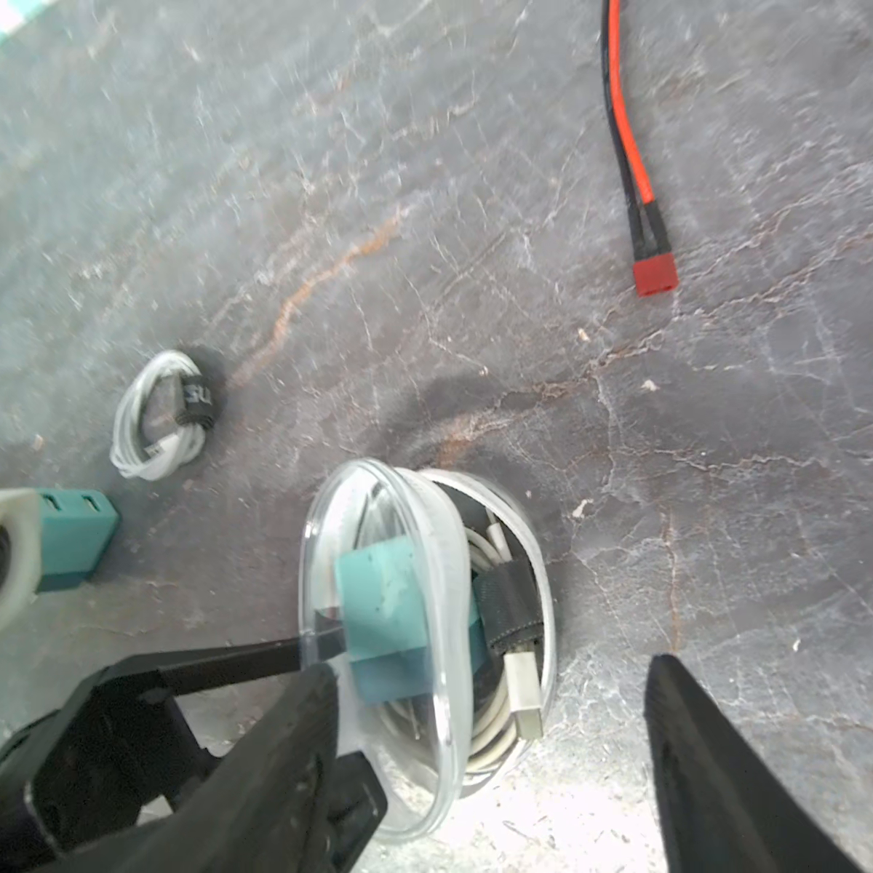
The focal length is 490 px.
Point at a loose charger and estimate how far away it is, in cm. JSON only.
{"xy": [74, 541], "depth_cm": 25.2}
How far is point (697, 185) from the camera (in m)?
0.174
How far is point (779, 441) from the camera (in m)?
0.154
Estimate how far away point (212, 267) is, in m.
0.268
